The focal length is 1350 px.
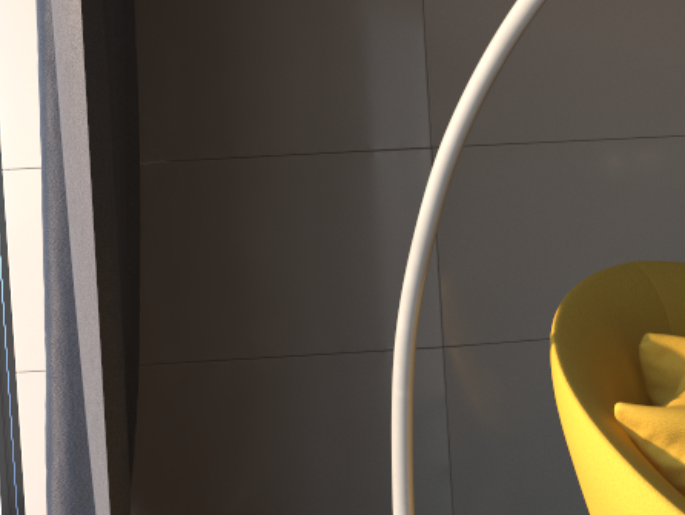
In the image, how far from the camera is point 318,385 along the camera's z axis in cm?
483

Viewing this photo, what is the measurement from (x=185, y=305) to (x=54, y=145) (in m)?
1.71

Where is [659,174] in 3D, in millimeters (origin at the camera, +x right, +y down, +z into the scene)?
(1124, -298, 4747)

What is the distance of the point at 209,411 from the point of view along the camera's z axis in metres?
4.90

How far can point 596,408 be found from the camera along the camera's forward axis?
2.78 meters

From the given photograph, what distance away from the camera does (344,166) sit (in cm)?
479

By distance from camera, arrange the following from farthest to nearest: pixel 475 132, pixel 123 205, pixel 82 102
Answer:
pixel 475 132, pixel 123 205, pixel 82 102

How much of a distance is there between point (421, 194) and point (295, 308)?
59 centimetres

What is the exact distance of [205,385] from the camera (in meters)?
4.90

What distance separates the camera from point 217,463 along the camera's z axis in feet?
16.1

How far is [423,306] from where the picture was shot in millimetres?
4766

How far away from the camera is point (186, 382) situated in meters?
4.91

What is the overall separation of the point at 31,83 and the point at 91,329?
7.38ft

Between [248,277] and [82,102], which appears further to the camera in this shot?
[248,277]

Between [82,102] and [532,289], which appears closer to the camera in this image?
[82,102]

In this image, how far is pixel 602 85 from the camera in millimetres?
4737

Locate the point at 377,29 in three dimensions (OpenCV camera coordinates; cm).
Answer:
(12, -79, 476)

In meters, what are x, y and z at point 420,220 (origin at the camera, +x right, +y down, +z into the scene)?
(0.16, -0.08, 2.81)

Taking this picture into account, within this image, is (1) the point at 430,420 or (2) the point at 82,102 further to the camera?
(1) the point at 430,420

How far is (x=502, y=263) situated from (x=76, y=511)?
1.96 metres

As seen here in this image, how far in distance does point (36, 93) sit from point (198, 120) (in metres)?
0.56

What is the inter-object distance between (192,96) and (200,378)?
98cm

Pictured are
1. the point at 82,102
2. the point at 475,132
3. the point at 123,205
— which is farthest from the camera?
the point at 475,132
